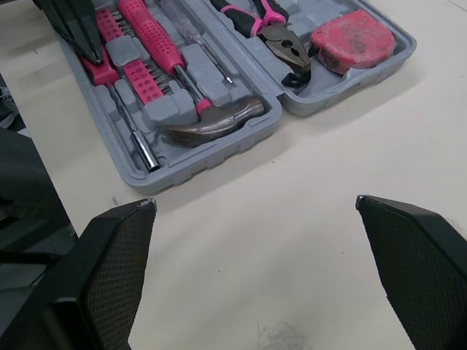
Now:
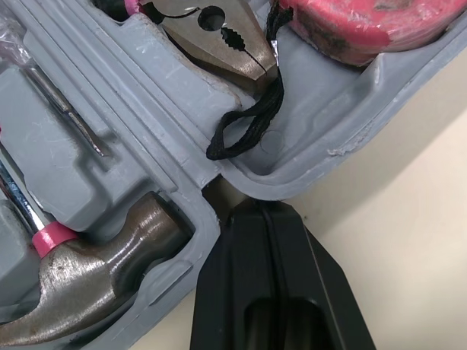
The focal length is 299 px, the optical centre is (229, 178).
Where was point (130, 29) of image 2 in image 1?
[251, 41]
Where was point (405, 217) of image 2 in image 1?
[354, 130]
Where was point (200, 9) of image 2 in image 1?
[282, 40]
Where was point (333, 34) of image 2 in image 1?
[334, 58]
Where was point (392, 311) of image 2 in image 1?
[344, 159]
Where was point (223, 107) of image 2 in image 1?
[288, 71]
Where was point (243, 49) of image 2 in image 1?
[298, 55]
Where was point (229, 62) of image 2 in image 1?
[291, 59]
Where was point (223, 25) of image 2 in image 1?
[291, 47]
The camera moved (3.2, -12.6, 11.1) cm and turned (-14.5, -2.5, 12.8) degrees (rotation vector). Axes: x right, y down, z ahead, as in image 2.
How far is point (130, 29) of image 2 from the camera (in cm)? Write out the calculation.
Same point in image 1: (251, 41)
Lens distortion: small
Corrected for the turn = (251, 41) rotated by (14.5, 2.5, -12.8) degrees = (223, -68)
Parallax in y = -68 - 29 = -97 px
Pixels from centre = -68 - 178 = -246 px
Depth = (focal length * move down - pixels from centre * move ahead) / parallax = (299 * (-12.6) - (-246) * 11.1) / (-97) = (-3767.4 - (-2730.6)) / (-97) = -1036.8 / (-97) = 10.7 cm
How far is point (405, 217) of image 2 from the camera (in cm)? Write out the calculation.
Same point in image 1: (354, 130)
Lens distortion: small
Corrected for the turn = (354, 130) rotated by (14.5, 2.5, -12.8) degrees = (357, 14)
Parallax in y = 14 - 217 = -203 px
Pixels from centre = 14 - 178 = -164 px
Depth = (focal length * move down - pixels from centre * move ahead) / parallax = (299 * (-12.6) - (-164) * 11.1) / (-203) = (-3767.4 - (-1820.4)) / (-203) = -1947 / (-203) = 9.6 cm
